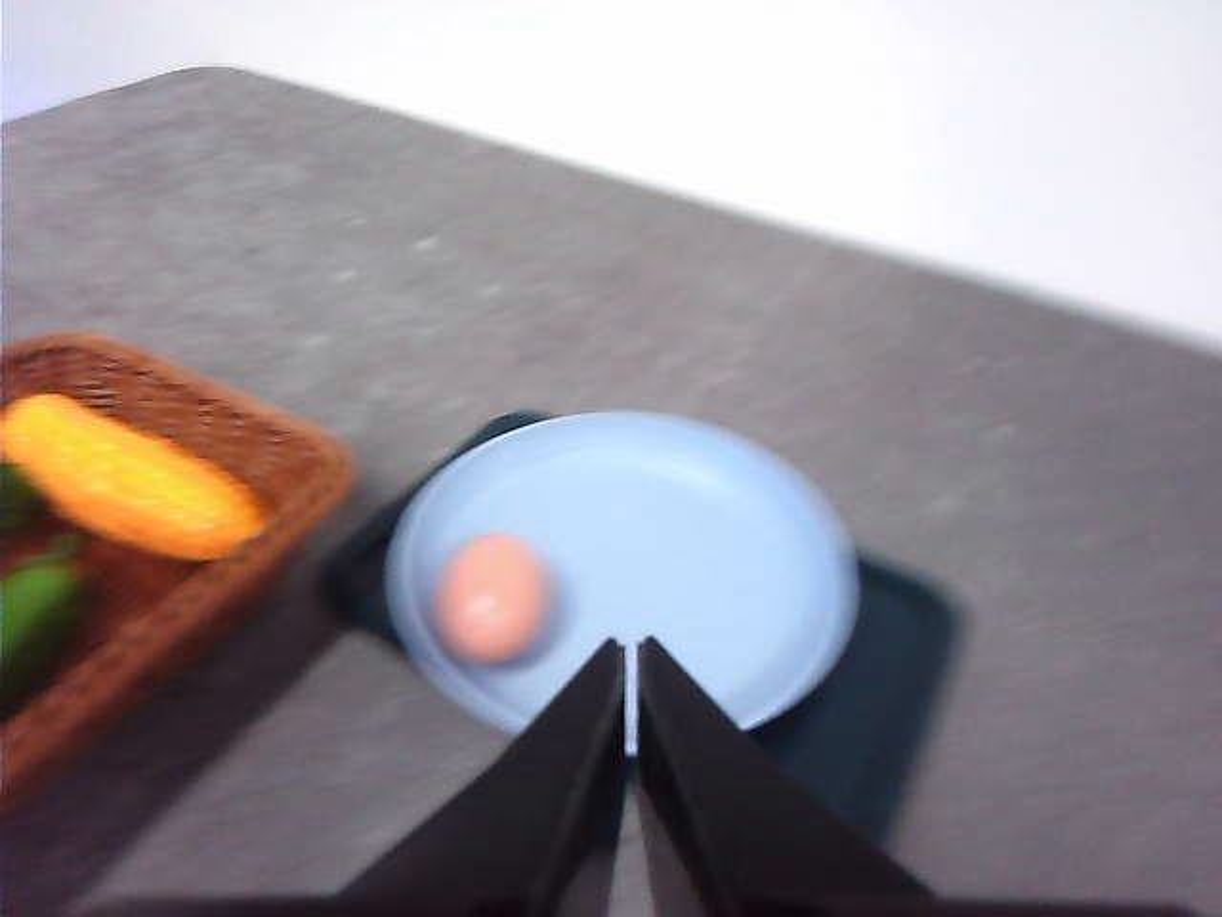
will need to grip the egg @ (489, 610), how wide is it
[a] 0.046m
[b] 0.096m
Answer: [a] 0.046m
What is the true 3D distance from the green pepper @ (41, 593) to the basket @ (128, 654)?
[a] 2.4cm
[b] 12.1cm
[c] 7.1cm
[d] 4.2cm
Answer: [c] 7.1cm
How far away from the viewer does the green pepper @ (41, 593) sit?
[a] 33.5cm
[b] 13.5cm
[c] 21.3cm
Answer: [a] 33.5cm
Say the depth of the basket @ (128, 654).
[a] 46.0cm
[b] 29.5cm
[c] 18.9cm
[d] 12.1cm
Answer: [b] 29.5cm
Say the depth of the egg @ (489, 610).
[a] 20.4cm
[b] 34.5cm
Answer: [b] 34.5cm
